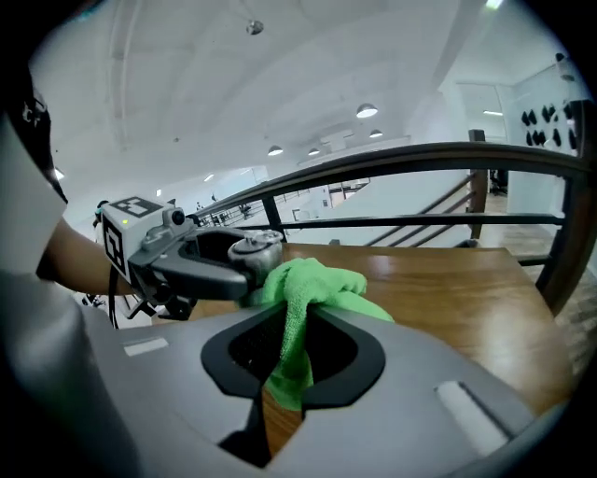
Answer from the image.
Between the bright green cloth at (304, 300) and the cap at (255, 246), the object deeper in the scene is the cap.
The camera's distance to the surface at (263, 258) comes out to 11.6 centimetres.
The range from the camera to the surface at (318, 193) is 743.0 centimetres.
In terms of distance to the camera, between the surface at (323, 131) and the surface at (400, 249) the larger belongs to the surface at (323, 131).
Taking the surface at (402, 323) as the reference, the surface at (328, 119) is farther away by 412.1 centimetres.
A string stretched from the bright green cloth at (304, 300) to the surface at (323, 131) would measure 678.5 centimetres.
Looking through the camera, the surface at (377, 172) is about 39.3 centimetres away.
